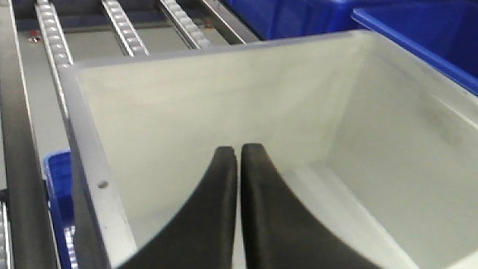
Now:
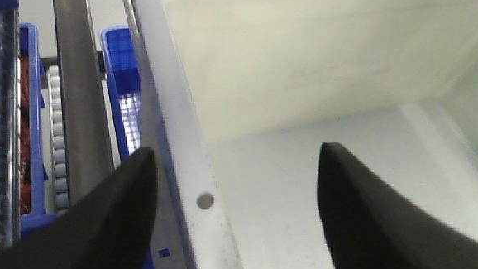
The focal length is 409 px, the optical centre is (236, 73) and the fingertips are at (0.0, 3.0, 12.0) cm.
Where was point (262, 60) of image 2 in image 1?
[164, 132]
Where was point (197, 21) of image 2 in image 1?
[109, 104]
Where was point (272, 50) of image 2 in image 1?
[170, 123]
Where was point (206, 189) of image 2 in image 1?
[103, 179]
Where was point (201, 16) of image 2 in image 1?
[112, 100]
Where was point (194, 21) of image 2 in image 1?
[107, 104]
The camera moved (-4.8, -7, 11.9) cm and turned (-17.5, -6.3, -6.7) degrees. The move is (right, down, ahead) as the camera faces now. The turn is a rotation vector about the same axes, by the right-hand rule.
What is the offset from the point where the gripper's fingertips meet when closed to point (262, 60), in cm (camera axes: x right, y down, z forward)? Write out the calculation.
Same point in image 1: (164, 132)
Lens distortion: small
With the camera's turn undone = (164, 132) rotated by (17.5, 6.3, 6.7) degrees = (211, 0)
Disparity in y = 0 - 60 = -60 px
Pixels from centre = 0 - 73 = -73 px
Depth = (focal length * move down - pixels from centre * move ahead) / disparity = (409 * (-7) - (-73) * 11.9) / (-60) = (-2863 - (-868.7)) / (-60) = -1994.3 / (-60) = 33.2 cm
Right of the camera = (x - centre x) * depth / focal length = (262 - 236) * 33.2 / 409 = 2.1 cm
Down from the camera = (y - centre y) * depth / focal length = (60 - 73) * 33.2 / 409 = -1.1 cm
From the fingertips = (right, down, depth) - fingertips = (2.1, -1.1, 33.2) - (0.0, 3.0, 12.0) = (2.1, -4.1, 21.2) cm
Between the fingers? no
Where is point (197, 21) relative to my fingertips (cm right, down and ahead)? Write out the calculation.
Same point in image 1: (109, 104)
Lens distortion: small
With the camera's turn undone = (109, 104) rotated by (17.5, 6.3, 6.7) degrees = (159, -34)
Disparity in y = -34 - 21 = -55 px
Pixels from centre = -34 - 73 = -107 px
Depth = (focal length * move down - pixels from centre * move ahead) / disparity = (409 * (-7) - (-107) * 11.9) / (-55) = (-2863 - (-1273.3)) / (-55) = -1589.7 / (-55) = 28.9 cm
Right of the camera = (x - centre x) * depth / focal length = (197 - 236) * 28.9 / 409 = -2.8 cm
Down from the camera = (y - centre y) * depth / focal length = (21 - 73) * 28.9 / 409 = -3.7 cm
From the fingertips = (right, down, depth) - fingertips = (-2.8, -3.7, 28.9) - (0.0, 3.0, 12.0) = (-2.8, -6.7, 16.9) cm
Between the fingers? no
